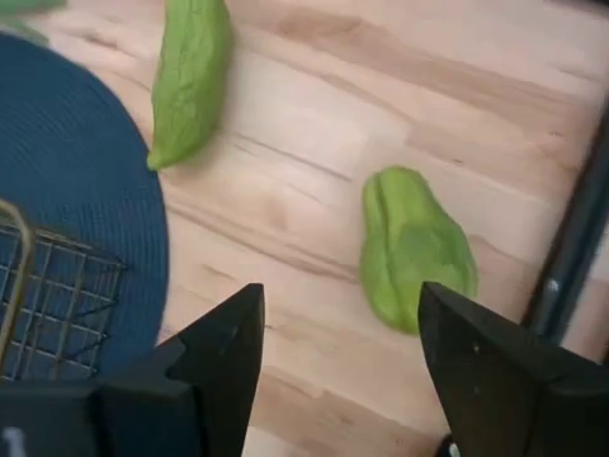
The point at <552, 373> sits 6.1 centimeters from the camera.
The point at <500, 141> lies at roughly 28.4 centimeters from the camera.
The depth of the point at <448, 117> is 28.9 centimeters.
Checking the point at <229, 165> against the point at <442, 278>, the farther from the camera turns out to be the point at <229, 165>.
